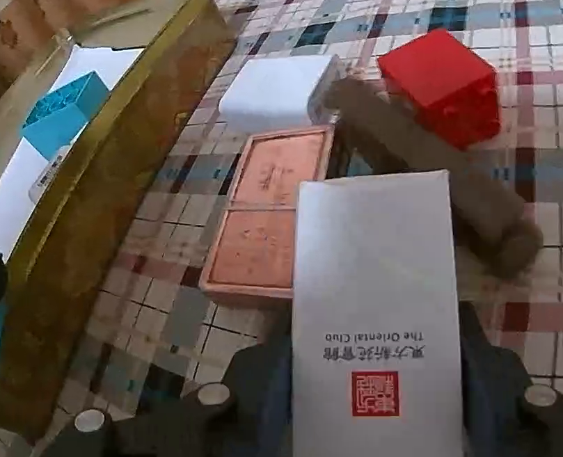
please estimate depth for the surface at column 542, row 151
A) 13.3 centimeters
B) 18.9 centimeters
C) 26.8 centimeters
A

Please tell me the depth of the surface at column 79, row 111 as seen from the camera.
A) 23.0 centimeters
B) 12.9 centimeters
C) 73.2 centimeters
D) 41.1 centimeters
A

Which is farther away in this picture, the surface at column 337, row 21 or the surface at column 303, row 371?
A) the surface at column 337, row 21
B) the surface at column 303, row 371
A

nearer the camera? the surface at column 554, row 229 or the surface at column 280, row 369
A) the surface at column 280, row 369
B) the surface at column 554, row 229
A

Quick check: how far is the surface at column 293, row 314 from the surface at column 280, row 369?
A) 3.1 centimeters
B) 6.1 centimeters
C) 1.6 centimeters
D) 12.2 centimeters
C

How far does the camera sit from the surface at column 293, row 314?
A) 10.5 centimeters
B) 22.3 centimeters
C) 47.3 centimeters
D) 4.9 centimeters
A

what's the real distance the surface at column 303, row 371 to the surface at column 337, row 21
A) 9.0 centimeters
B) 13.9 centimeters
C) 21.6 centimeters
C

